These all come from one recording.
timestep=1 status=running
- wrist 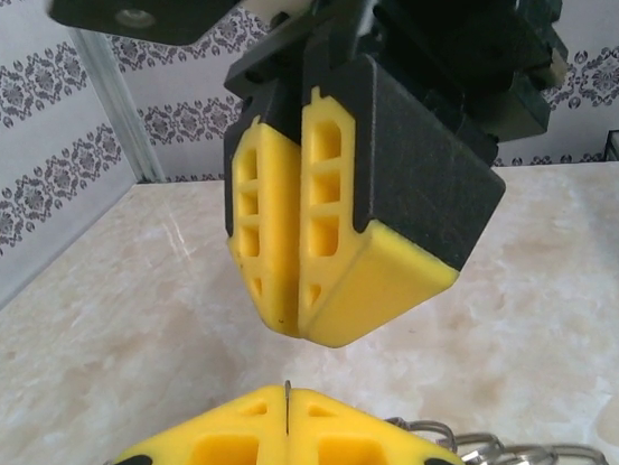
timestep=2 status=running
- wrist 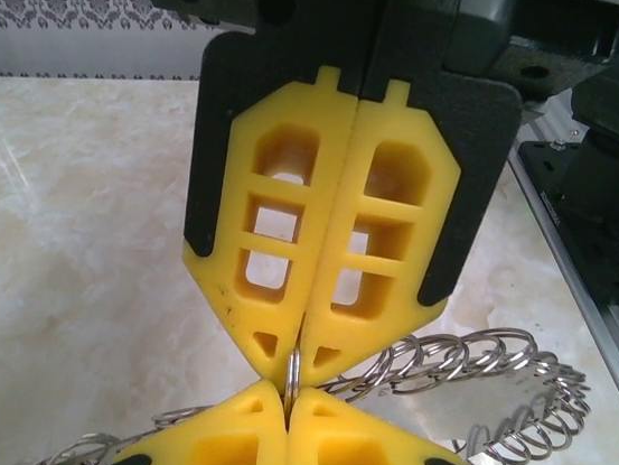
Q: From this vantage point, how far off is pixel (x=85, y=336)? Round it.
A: 11 in
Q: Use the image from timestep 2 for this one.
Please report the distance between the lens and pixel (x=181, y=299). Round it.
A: 12 in
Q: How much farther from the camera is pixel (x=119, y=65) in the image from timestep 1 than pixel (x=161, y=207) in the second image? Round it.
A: 14 in
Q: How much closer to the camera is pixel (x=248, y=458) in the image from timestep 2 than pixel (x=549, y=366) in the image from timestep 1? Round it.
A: 10 in
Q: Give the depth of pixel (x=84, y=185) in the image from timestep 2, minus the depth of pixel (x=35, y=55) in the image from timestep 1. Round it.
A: -9 in
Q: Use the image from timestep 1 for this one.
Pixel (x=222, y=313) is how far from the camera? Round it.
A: 17 in
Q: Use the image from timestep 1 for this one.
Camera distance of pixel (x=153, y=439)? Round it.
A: 3 in
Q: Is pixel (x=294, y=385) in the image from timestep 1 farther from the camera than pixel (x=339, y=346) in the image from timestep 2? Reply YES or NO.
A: YES
